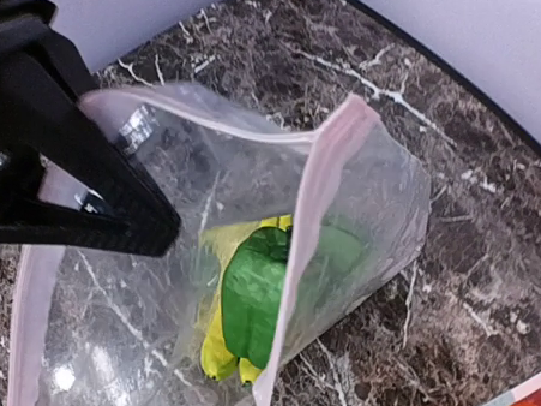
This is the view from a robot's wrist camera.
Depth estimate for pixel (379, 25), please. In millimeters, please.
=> Maybe 561 mm.
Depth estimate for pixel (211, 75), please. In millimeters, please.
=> Maybe 560 mm.
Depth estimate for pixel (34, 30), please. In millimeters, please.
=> Maybe 108 mm.
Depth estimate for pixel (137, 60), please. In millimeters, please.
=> Maybe 607 mm.
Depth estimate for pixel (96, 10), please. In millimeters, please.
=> Maybe 571 mm.
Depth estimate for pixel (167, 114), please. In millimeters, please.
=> Maybe 125 mm.
